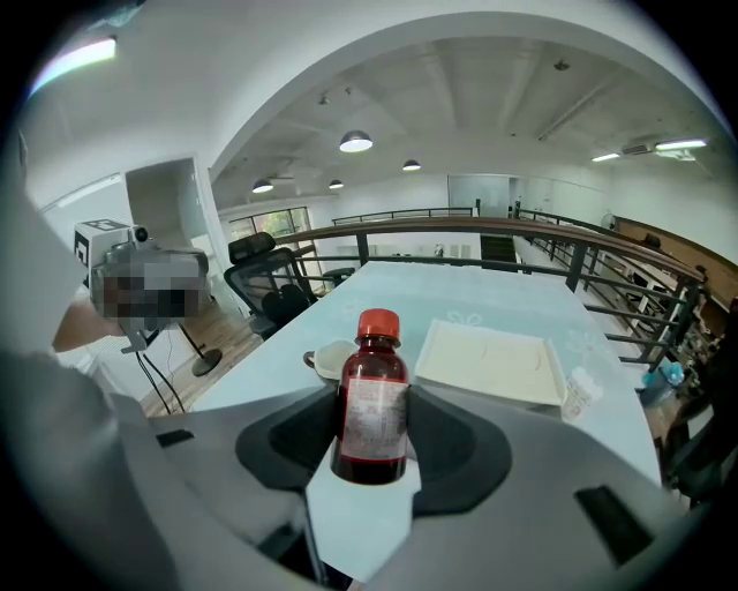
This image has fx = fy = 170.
Q: Let me know whether the bottle @ [371, 398] is farther from the camera than 0.21 meters.
A: no
Q: Let me know whether the surface at [511, 345] is farther from the camera than 0.16 meters.
A: yes
Q: Let me know whether the surface at [261, 155] is farther from the camera than 2 meters.
A: yes
Q: Let me know whether the surface at [486, 187] is farther from the camera than 9.1 meters.
A: no
Q: Let me know whether the surface at [230, 391] is farther from the camera than 0.57 meters.
A: no
Q: Let me know whether the surface at [332, 305] is farther from the camera than 0.8 meters.
A: no
Q: Is it the surface at [435, 339] or the surface at [385, 417] that's closer to the camera?
A: the surface at [385, 417]
Q: Could you work out the distance between the surface at [435, 339] and the bottle @ [371, 398]?
A: ~0.261 meters
